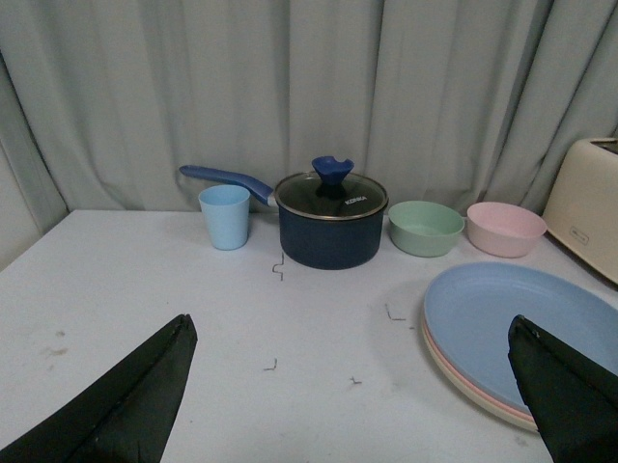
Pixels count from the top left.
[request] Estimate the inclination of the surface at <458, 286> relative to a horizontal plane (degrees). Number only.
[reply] 45
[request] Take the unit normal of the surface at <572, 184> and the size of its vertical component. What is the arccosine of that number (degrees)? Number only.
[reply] 90
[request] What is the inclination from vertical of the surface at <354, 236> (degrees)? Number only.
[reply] 6
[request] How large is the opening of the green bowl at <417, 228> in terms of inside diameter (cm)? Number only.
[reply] 11.3
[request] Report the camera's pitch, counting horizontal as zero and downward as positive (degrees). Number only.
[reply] 30
